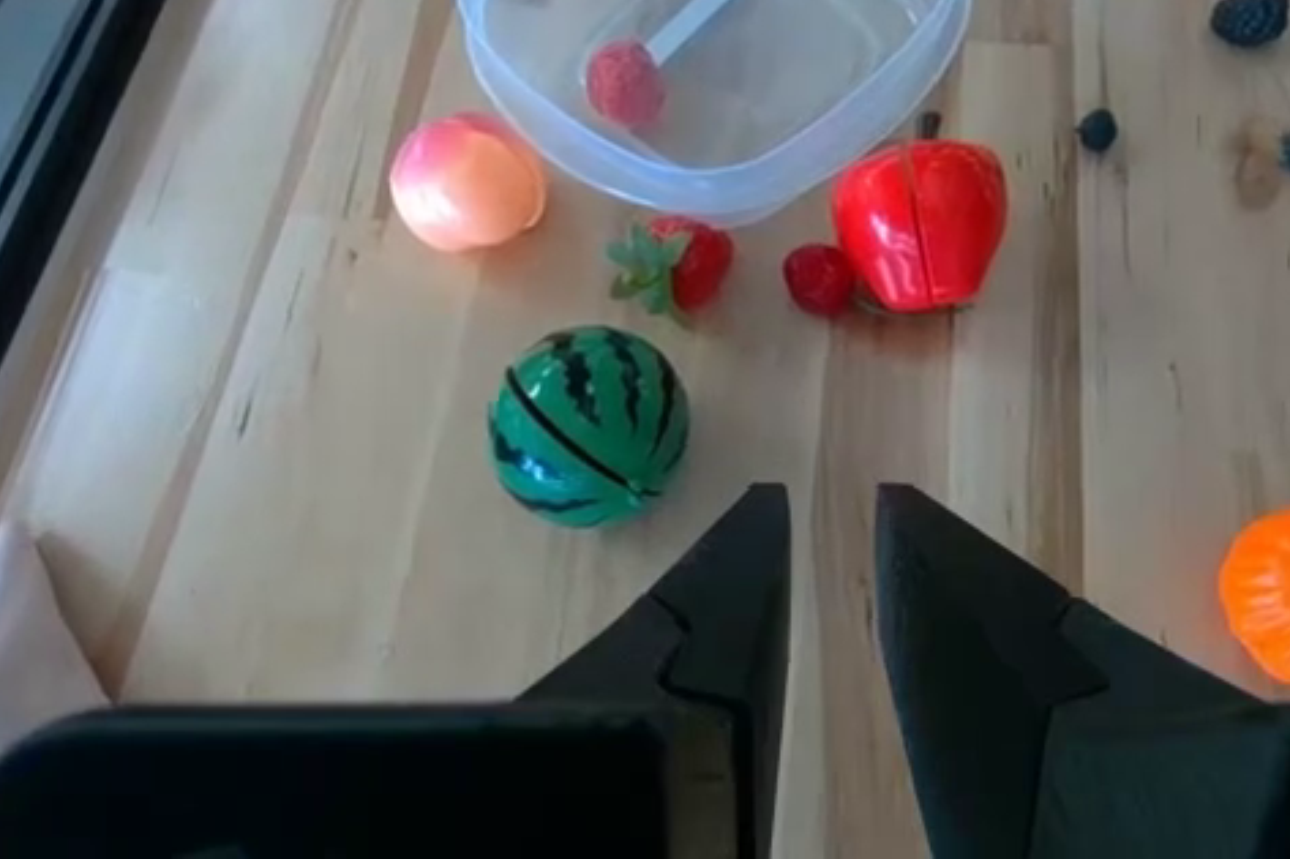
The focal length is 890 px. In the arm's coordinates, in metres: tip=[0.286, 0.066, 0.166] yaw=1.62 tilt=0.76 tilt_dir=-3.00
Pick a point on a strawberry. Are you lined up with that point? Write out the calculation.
Strawberry: pixel (672, 257)
Going straight down, the gripper lands at: (859, 668)
Offset right in the image ≈ -0.058 m
Offset up in the image ≈ 0.132 m
Image right, in the arm's axes = (cos(yaw), sin(yaw)) = (cos(1.62), sin(1.62)) = (-0.049, 0.999)
Image up, in the arm's axes = (-sin(yaw), cos(yaw)) = (-0.999, -0.049)
Move = offset right · image right + offset up · image up = -0.058 · (-0.049, 0.999) + 0.132 · (-0.999, -0.049) = (-0.129, -0.064) m
Target = tip + move = (0.286, 0.066) + (-0.129, -0.064) = (0.157, 0.002) m
Distance to move = √((-0.129)² + (-0.064)²) = 0.144 m
Lined up (within 0.02 m)? 0.144 ≥ 0.02, so no
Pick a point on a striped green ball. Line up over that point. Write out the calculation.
Striped green ball: pixel (587, 410)
Going straight down, the gripper lands at: (859, 668)
Offset right in the image ≈ -0.073 m
Offset up in the image ≈ 0.066 m
Image right, in the arm's axes = (cos(yaw), sin(yaw)) = (cos(1.62), sin(1.62)) = (-0.049, 0.999)
Image up, in the arm's axes = (-sin(yaw), cos(yaw)) = (-0.999, -0.049)
Move = offset right · image right + offset up · image up = -0.073 · (-0.049, 0.999) + 0.066 · (-0.999, -0.049) = (-0.062, -0.076) m
Target = tip + move = (0.286, 0.066) + (-0.062, -0.076) = (0.224, -0.010) m
Distance to move = √((-0.062)² + (-0.076)²) = 0.098 m
Lined up before moving (within 0.02 m)? 0.098 ≥ 0.02, so no
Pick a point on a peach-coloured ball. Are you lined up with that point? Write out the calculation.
Peach-coloured ball: pixel (467, 173)
Going straight down, the gripper lands at: (859, 668)
Offset right in the image ≈ -0.128 m
Offset up in the image ≈ 0.163 m
Image right, in the arm's axes = (cos(yaw), sin(yaw)) = (cos(1.62), sin(1.62)) = (-0.049, 0.999)
Image up, in the arm's axes = (-sin(yaw), cos(yaw)) = (-0.999, -0.049)
Move = offset right · image right + offset up · image up = -0.128 · (-0.049, 0.999) + 0.163 · (-0.999, -0.049) = (-0.157, -0.136) m
Target = tip + move = (0.286, 0.066) + (-0.157, -0.136) = (0.129, -0.070) m
Distance to move = √((-0.157)² + (-0.136)²) = 0.208 m
Lined up (within 0.02 m)? 0.208 ≥ 0.02, so no
